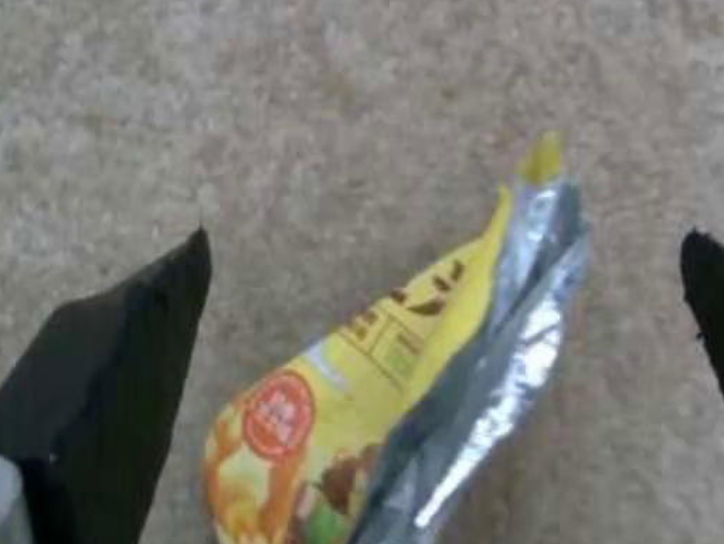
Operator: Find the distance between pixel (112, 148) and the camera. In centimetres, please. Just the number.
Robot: 18.7
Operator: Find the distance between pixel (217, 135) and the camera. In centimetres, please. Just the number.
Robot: 18.9
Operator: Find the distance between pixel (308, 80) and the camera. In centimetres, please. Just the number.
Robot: 19.5
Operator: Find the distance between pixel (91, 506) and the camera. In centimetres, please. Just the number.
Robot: 8.8
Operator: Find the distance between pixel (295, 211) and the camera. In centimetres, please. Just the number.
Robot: 18.2
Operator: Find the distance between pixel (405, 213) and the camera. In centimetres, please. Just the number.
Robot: 18.2
